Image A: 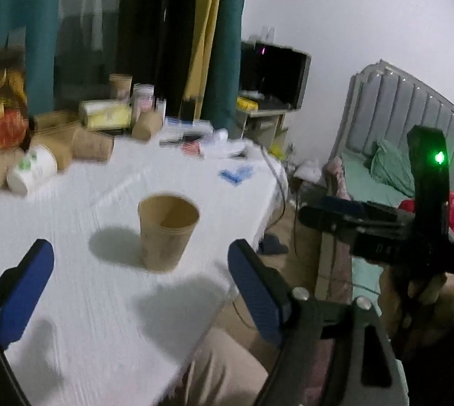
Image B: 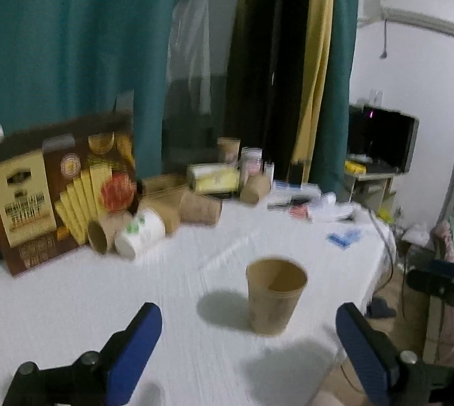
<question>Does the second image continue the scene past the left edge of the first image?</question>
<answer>yes</answer>
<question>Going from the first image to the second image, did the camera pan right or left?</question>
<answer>left</answer>
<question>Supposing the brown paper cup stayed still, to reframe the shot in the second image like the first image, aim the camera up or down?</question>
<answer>down</answer>
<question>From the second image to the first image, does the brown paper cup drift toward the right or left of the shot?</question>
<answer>left</answer>
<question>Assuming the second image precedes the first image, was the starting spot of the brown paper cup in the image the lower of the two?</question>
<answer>yes</answer>
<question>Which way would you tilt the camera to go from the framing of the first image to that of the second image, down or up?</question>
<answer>up</answer>
